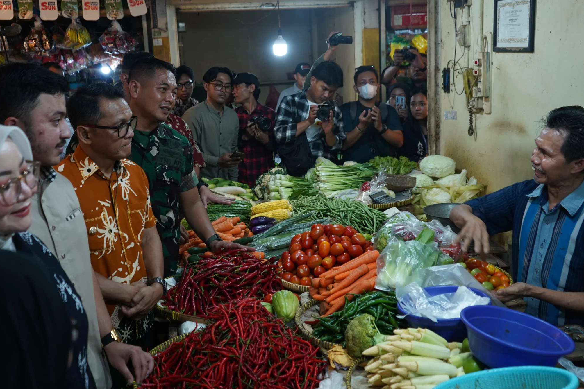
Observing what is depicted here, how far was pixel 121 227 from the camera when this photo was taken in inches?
109

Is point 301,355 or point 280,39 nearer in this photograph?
point 301,355

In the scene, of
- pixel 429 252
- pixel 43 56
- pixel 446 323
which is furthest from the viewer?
pixel 43 56

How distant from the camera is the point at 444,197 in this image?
5.25m

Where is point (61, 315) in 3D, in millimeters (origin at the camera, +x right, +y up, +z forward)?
(-535, -282, 1206)

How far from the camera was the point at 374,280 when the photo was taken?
3.11 m

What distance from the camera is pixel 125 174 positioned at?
9.31 feet

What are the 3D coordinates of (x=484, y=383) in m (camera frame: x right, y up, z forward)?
(0.59, -0.59, 1.66)

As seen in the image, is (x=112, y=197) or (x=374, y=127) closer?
(x=112, y=197)

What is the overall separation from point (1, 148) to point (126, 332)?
1.94m

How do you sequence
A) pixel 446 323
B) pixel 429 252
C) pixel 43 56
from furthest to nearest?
pixel 43 56 → pixel 429 252 → pixel 446 323

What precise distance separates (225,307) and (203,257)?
988 mm

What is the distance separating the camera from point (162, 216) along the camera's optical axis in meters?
3.51

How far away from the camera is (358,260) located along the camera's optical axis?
336 centimetres

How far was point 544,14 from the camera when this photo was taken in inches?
164

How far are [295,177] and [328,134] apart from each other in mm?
634

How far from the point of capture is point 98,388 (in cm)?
235

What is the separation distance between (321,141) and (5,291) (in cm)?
533

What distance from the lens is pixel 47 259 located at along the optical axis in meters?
1.63

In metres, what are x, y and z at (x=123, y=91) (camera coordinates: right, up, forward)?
(-0.91, 0.55, 2.78)

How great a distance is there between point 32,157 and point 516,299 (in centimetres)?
245

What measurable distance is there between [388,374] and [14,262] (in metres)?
1.52
